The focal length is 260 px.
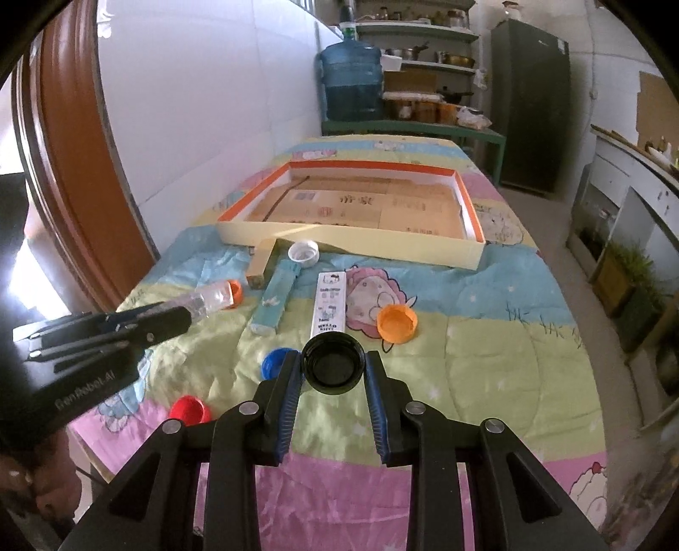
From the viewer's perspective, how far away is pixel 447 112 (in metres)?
0.88

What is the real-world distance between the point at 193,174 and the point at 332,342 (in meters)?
0.40

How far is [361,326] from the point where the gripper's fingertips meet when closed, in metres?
0.08

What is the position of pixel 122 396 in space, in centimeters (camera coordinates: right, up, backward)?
(-18.5, -9.3, -15.8)

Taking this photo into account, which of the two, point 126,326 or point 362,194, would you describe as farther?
point 362,194

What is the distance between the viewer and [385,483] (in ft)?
0.38

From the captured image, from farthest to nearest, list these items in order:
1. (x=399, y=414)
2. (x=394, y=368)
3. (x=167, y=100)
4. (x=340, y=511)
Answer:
(x=167, y=100)
(x=394, y=368)
(x=340, y=511)
(x=399, y=414)

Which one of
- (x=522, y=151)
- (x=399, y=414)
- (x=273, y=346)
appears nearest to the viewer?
(x=399, y=414)

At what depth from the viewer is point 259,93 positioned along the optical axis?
490mm

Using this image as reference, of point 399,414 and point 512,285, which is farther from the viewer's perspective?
point 512,285

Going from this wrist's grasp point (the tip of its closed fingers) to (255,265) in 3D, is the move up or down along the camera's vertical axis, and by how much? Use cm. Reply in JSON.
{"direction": "up", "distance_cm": 6.0}

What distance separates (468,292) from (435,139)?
28.16 inches

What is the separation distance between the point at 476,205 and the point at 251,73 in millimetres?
567

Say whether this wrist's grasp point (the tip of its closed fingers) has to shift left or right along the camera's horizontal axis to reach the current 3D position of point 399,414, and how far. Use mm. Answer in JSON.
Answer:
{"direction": "right", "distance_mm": 19}

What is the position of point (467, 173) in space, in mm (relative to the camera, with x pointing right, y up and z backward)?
(271, 237, -448)

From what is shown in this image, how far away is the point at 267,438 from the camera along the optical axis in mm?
64

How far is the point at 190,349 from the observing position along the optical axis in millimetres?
193

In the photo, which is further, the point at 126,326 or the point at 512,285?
the point at 512,285

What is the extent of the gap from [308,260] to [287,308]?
0.06 m

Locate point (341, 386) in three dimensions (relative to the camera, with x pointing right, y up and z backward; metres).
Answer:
(0.003, -0.045, -0.116)

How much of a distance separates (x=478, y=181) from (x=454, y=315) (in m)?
0.36

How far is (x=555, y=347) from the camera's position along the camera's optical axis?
16.0 centimetres

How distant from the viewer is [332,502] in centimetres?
11.1

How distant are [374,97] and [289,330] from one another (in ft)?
3.71

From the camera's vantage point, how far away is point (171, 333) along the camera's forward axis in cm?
14.0

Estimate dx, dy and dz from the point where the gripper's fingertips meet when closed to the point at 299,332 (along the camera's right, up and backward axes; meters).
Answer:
(-0.029, 0.003, -0.073)

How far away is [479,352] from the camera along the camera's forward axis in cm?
17.3
